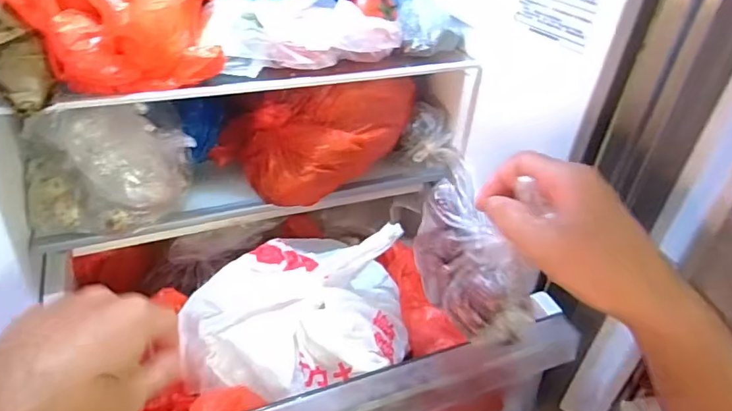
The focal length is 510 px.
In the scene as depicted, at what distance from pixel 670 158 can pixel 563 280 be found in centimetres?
16.1

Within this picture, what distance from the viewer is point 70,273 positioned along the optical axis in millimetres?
514

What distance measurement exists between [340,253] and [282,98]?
170 mm

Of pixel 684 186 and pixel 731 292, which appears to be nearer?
pixel 684 186

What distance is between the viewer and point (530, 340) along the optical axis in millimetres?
497

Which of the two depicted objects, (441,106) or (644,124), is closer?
(644,124)

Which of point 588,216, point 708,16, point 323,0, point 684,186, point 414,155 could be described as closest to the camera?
point 588,216

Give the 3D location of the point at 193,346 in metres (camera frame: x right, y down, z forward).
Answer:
(-0.139, 0.113, 0.413)

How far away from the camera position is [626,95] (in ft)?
1.42

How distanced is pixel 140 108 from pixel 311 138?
172 millimetres

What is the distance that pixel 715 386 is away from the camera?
283mm

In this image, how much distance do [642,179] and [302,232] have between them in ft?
1.13

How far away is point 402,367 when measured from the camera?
1.316 feet

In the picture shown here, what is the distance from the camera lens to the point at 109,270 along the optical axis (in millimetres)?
537

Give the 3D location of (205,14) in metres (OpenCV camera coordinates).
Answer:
(-0.144, -0.170, 0.437)

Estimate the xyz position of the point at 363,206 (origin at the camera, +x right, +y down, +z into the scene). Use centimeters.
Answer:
(-0.4, 0.0, 62.3)

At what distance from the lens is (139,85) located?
1.308ft

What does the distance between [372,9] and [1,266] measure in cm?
37.8

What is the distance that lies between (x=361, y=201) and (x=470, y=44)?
0.714ft

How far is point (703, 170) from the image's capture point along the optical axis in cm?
37.0

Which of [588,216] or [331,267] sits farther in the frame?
[331,267]

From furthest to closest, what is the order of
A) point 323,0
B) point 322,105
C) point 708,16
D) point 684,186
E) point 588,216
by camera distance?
point 322,105 → point 323,0 → point 684,186 → point 708,16 → point 588,216

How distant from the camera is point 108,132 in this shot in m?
0.44
